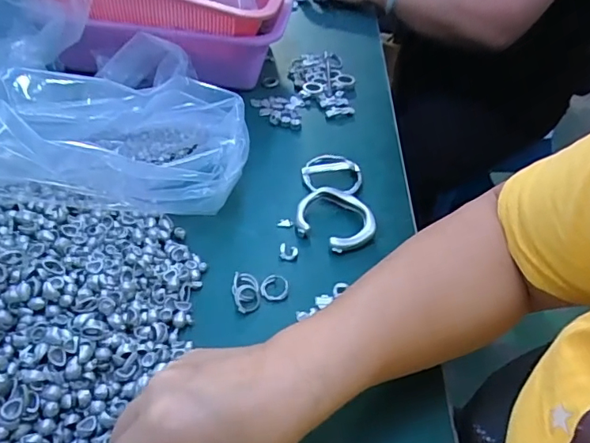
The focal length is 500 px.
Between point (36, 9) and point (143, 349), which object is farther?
point (36, 9)

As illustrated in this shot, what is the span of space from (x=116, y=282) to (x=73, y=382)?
3.06 inches

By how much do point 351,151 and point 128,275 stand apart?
27.1cm

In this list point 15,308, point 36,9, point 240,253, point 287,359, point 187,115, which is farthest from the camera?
point 36,9

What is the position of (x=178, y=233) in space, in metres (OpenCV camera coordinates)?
(-0.100, 0.010, 0.431)

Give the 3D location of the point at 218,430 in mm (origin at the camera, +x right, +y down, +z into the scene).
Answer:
(-36, 98, 236)

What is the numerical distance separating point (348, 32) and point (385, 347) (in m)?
0.572

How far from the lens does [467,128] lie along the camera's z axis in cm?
84.6

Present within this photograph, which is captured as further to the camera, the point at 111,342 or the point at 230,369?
the point at 111,342

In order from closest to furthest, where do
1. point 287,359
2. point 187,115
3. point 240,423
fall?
1. point 240,423
2. point 287,359
3. point 187,115

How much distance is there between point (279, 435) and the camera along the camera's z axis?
24.6 cm

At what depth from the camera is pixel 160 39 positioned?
1.736 ft

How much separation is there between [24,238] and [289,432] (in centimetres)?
23.5

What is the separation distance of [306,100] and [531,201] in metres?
0.360

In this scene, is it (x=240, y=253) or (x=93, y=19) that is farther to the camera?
(x=93, y=19)

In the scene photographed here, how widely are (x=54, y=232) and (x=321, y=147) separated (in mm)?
280

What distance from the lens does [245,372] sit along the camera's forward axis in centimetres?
25.9

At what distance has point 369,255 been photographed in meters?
0.433

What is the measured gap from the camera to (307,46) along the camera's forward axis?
2.239 feet

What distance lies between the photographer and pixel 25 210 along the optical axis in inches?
14.64

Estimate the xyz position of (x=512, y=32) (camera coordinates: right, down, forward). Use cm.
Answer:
(31.0, -26.9, 71.5)

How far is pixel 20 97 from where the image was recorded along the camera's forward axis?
1.245 ft

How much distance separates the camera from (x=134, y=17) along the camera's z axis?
21.74 inches
